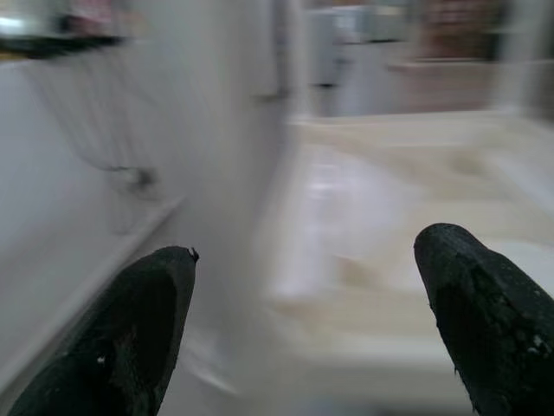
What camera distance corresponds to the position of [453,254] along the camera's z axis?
0.080 metres

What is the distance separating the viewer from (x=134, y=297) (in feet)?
0.236

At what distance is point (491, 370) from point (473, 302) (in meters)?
0.013

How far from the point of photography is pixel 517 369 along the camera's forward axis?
62 mm

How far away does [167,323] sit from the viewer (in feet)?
0.265

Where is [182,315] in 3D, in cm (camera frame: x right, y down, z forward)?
(-2.4, 2.8, 8.9)

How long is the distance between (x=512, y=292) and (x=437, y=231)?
30mm

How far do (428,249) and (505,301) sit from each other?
0.096 ft

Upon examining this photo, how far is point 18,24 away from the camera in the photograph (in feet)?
3.149

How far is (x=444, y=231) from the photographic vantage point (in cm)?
9.1

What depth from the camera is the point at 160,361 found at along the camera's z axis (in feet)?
0.255

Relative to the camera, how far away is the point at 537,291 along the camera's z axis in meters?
0.065

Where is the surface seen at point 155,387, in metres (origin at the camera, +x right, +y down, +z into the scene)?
(-0.026, 0.039, 0.075)

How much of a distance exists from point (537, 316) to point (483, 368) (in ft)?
0.055

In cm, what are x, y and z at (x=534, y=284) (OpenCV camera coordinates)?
(5.0, 1.6, 6.8)

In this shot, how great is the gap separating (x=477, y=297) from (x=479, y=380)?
0.017 m

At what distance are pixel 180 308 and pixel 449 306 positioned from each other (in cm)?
6.4

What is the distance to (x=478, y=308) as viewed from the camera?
0.070 meters
